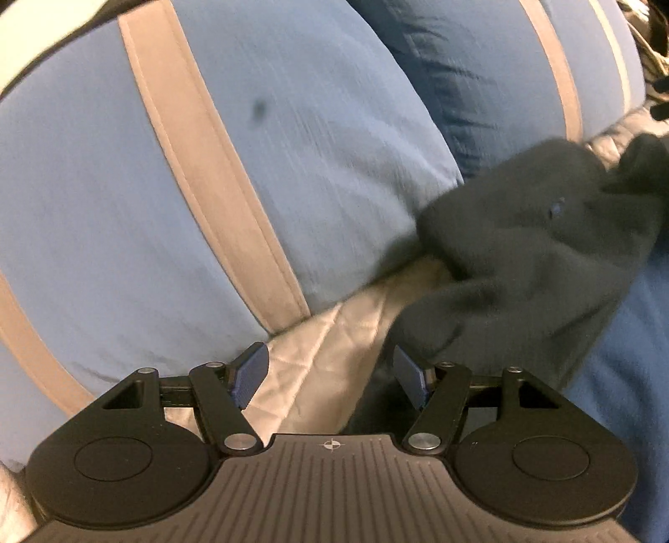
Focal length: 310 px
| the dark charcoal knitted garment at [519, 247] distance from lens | 7.0 inches |
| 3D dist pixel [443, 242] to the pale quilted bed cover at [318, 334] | 4.6 inches |
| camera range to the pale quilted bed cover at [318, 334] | 9.4 inches |
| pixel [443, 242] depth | 7.9 inches |
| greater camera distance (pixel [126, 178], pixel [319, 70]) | pixel [319, 70] |
